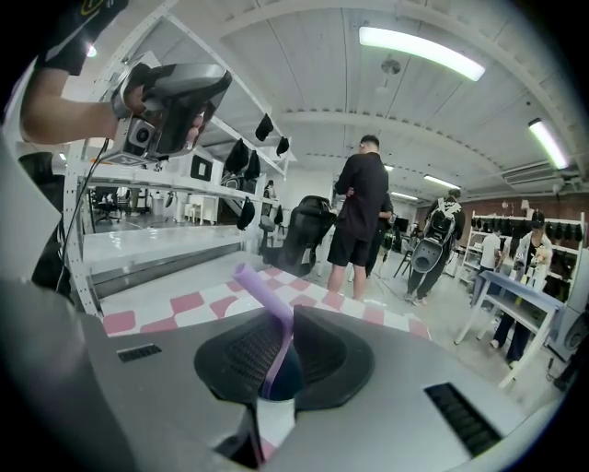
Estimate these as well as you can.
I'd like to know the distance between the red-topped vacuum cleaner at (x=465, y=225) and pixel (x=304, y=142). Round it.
No red-topped vacuum cleaner in view, so I can't say.

